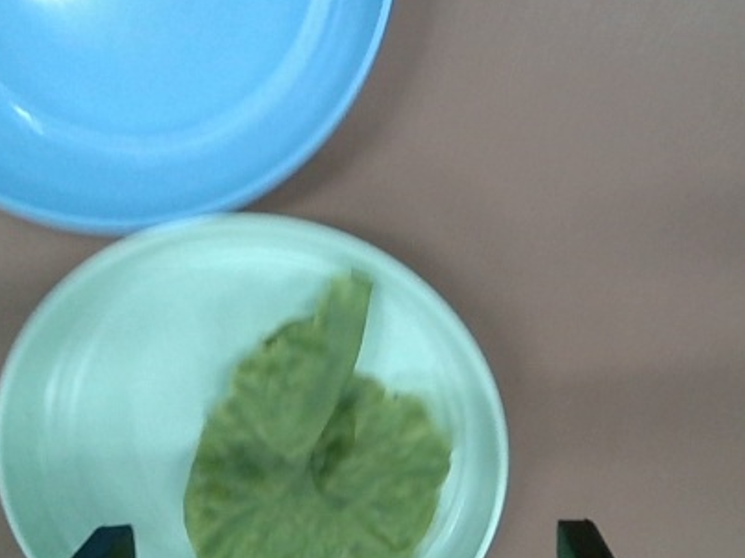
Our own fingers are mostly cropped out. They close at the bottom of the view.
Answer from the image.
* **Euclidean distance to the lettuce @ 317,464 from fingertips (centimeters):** 13
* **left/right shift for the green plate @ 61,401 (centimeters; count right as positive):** -13
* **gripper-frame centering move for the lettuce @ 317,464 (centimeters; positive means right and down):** (-2, 3)
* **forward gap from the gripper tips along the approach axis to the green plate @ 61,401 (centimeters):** 13
